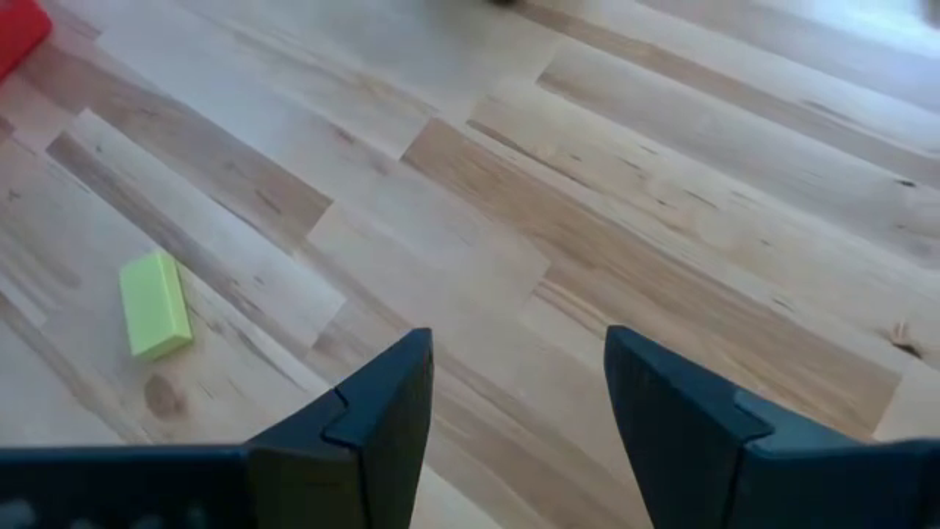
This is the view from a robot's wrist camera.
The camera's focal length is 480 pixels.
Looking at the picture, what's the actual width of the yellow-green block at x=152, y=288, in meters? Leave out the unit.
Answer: 0.034
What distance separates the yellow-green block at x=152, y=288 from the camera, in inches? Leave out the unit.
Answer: 11.2
